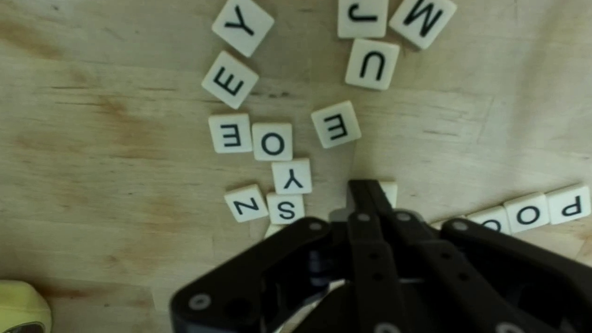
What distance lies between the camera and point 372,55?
0.139 meters

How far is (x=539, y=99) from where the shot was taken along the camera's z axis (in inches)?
5.79

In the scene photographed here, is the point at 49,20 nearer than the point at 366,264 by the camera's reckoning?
No

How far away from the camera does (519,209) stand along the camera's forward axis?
169mm

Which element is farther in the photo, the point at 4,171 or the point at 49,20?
the point at 4,171

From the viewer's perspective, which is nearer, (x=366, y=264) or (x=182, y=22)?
(x=366, y=264)

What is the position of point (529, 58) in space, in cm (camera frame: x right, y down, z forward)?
(9.5, -4.4, 13.9)

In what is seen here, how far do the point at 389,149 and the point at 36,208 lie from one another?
0.195 m

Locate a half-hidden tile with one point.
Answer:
[390, 193]

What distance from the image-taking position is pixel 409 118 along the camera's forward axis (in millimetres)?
155

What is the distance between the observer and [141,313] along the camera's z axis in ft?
0.762

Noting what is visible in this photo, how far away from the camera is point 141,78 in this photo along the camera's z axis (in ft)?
0.504

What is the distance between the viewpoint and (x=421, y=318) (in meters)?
0.082

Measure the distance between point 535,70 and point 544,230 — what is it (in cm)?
8.9

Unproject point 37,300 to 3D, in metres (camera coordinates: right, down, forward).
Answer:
(-0.159, 0.083, 0.212)

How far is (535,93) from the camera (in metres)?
0.146

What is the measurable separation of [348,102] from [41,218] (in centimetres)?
18.4

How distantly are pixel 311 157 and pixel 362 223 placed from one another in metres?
0.054
